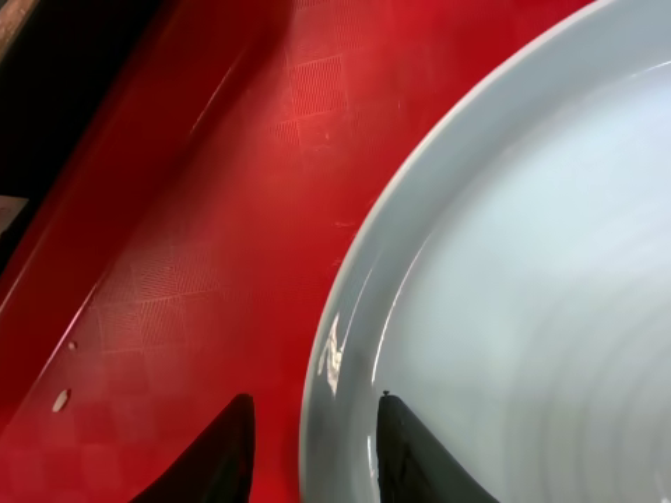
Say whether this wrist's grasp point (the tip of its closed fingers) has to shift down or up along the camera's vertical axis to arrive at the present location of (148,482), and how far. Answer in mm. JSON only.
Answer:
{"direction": "down", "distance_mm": 26}

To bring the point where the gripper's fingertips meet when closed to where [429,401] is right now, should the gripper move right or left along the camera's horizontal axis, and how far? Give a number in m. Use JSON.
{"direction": "right", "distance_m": 0.025}

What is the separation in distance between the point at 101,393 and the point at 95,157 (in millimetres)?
62

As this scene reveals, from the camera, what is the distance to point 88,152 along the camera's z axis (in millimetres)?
102

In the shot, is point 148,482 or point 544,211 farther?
point 148,482

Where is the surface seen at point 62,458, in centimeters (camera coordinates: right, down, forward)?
(-7.5, 5.7, 12.1)

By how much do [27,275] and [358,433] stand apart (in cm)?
8.8

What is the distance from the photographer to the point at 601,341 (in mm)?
95

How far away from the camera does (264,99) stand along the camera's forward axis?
0.355ft

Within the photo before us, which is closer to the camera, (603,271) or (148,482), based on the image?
(603,271)

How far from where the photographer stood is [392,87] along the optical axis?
0.103 m

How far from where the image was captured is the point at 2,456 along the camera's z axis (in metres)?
0.124

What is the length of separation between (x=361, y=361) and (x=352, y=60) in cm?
6.8

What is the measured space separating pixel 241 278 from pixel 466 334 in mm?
54

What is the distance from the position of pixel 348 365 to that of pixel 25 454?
10.0 centimetres

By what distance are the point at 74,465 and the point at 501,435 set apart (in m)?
0.111

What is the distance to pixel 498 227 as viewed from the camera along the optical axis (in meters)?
0.096

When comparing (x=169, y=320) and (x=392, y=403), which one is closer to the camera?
(x=392, y=403)

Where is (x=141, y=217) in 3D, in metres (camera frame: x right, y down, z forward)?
(-0.050, -0.009, 0.114)

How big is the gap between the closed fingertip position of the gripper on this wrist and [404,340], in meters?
0.025

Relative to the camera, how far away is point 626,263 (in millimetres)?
94

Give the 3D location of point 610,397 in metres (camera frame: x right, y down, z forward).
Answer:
(0.057, 0.030, 0.095)

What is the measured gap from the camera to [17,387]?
0.120 meters

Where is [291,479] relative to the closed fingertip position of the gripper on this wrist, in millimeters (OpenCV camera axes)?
(-6, 21, 15)

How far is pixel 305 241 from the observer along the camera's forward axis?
108 millimetres
